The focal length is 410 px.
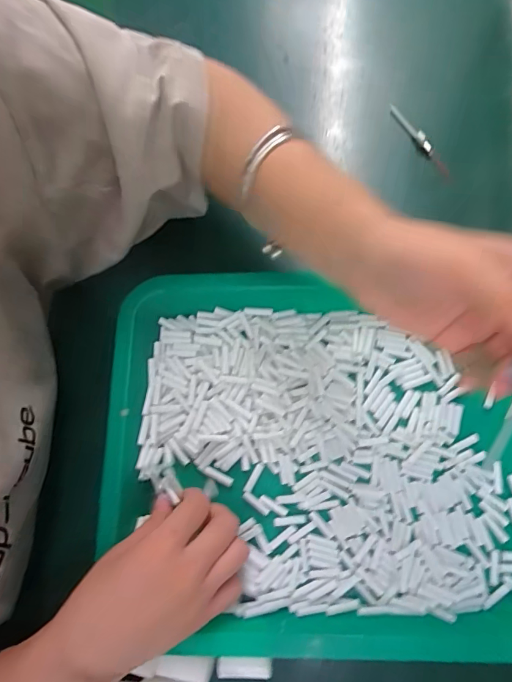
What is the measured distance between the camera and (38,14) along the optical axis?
259 millimetres

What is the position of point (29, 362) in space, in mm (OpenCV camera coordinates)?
(-153, 19, 304)

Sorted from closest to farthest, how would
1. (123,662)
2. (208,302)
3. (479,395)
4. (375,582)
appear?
(123,662) < (375,582) < (479,395) < (208,302)

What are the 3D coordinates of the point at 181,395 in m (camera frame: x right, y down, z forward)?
(-0.054, 0.044, 0.315)

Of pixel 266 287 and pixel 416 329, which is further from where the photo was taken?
pixel 266 287

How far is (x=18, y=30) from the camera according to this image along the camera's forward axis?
24.4 centimetres

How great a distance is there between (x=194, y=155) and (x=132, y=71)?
0.05 m

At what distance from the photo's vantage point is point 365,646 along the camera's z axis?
0.736ft

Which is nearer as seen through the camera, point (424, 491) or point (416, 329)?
point (416, 329)

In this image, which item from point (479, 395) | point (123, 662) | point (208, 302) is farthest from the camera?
point (208, 302)

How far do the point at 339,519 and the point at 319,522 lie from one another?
0.01m

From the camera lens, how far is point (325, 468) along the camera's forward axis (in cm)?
28.7

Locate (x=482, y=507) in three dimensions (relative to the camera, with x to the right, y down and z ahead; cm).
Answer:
(16.0, 11.8, 26.0)

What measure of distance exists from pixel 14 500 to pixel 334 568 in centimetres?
21.1

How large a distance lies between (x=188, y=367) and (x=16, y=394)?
113mm

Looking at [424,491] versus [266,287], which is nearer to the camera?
[424,491]

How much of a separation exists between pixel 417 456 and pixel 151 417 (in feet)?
0.65

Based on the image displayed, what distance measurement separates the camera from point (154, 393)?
32.0 cm

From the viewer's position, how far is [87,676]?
0.20m

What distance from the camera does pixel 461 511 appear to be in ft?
0.86

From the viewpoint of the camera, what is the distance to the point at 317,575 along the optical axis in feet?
0.85

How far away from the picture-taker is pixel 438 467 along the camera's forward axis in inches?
10.80

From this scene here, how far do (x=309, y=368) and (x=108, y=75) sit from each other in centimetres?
20.8
